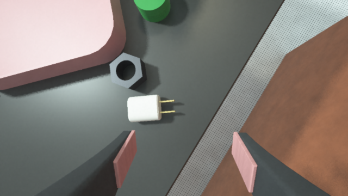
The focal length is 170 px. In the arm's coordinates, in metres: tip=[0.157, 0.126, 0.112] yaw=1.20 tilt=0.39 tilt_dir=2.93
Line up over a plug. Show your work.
Plug: at (145, 108)
Where the gripper would land: (188, 126)
Gap right in the picture ≈ -0.050 m
Gap up in the picture ≈ 0.021 m
Picture right, in the arm's axes = (cos(yaw), sin(yaw)) = (cos(1.20), sin(1.20)) = (0.362, 0.932)
Picture up, in the arm's axes = (-sin(yaw), cos(yaw)) = (-0.932, 0.362)
Move = gap right × picture right + gap up × picture up = -0.050 × (0.362, 0.932) + 0.021 × (-0.932, 0.362) = (-0.038, -0.039) m
Target = tip + move = (0.157, 0.126) + (-0.038, -0.039) = (0.119, 0.087) m
Length of the move = √((-0.038)² + (-0.039)²) = 0.054 m
Lined up to begin with (within 0.02 m)? 0.054 ≥ 0.02, so no
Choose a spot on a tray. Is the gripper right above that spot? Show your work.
Tray: at (56, 37)
Where the gripper would land: (188, 126)
Gap right in the picture ≈ -0.186 m
Gap up in the picture ≈ 0.120 m
Picture right, in the arm's axes = (cos(yaw), sin(yaw)) = (cos(1.20), sin(1.20)) = (0.362, 0.932)
Picture up, in the arm's axes = (-sin(yaw), cos(yaw)) = (-0.932, 0.362)
Move = gap right × picture right + gap up × picture up = -0.186 × (0.362, 0.932) + 0.120 × (-0.932, 0.362) = (-0.179, -0.130) m
Target = tip + move = (0.157, 0.126) + (-0.179, -0.130) = (-0.022, -0.004) m
Length of the move = √((-0.179)² + (-0.130)²) = 0.221 m
Lined up (within 0.02 m)? 0.221 ≥ 0.02, so no
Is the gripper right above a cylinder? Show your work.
Cylinder: at (153, 9)
Where the gripper would land: (188, 126)
Gap right in the picture ≈ -0.042 m
Gap up in the picture ≈ 0.137 m
Picture right, in the arm's axes = (cos(yaw), sin(yaw)) = (cos(1.20), sin(1.20)) = (0.362, 0.932)
Picture up, in the arm's axes = (-sin(yaw), cos(yaw)) = (-0.932, 0.362)
Move = gap right × picture right + gap up × picture up = -0.042 × (0.362, 0.932) + 0.137 × (-0.932, 0.362) = (-0.143, 0.010) m
Target = tip + move = (0.157, 0.126) + (-0.143, 0.010) = (0.014, 0.136) m
Length of the move = √((-0.143)² + 0.010²) = 0.143 m
Lined up (within 0.02 m)? 0.143 ≥ 0.02, so no
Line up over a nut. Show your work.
Nut: at (120, 66)
Where the gripper would land: (188, 126)
Gap right in the picture ≈ -0.086 m
Gap up in the picture ≈ 0.074 m
Picture right, in the arm's axes = (cos(yaw), sin(yaw)) = (cos(1.20), sin(1.20)) = (0.362, 0.932)
Picture up, in the arm's axes = (-sin(yaw), cos(yaw)) = (-0.932, 0.362)
Move = gap right × picture right + gap up × picture up = -0.086 × (0.362, 0.932) + 0.074 × (-0.932, 0.362) = (-0.100, -0.053) m
Target = tip + move = (0.157, 0.126) + (-0.100, -0.053) = (0.057, 0.073) m
Length of the move = √((-0.100)² + (-0.053)²) = 0.113 m
Lined up to begin with (within 0.02 m)? 0.113 ≥ 0.02, so no
